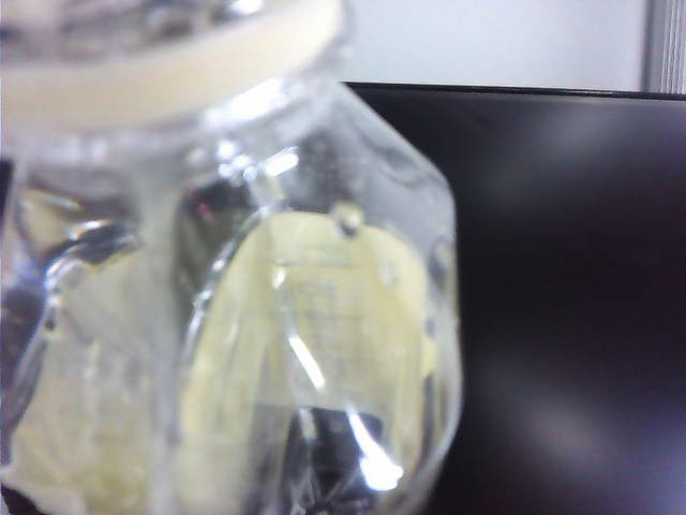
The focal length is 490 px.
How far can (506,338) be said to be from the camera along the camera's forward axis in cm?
21.7

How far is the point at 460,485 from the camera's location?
215mm

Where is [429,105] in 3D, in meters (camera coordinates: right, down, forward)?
(0.037, -0.069, 0.223)

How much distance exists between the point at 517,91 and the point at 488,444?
15.7cm

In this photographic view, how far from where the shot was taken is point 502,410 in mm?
215

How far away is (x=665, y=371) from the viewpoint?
211mm

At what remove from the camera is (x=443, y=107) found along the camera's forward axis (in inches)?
8.78

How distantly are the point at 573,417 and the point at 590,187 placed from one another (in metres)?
0.101

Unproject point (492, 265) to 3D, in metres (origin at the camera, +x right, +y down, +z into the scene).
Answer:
(0.064, 0.004, 0.219)

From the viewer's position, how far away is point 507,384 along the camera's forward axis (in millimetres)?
216

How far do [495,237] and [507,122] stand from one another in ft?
0.171

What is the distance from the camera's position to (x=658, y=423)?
21.0cm

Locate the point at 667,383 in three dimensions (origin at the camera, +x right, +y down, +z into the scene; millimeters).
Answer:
(137, 55, 210)

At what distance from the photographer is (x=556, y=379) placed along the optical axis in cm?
21.4

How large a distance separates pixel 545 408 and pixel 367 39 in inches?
10.40

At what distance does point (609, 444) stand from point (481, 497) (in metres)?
0.059

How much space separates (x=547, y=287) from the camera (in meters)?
0.216
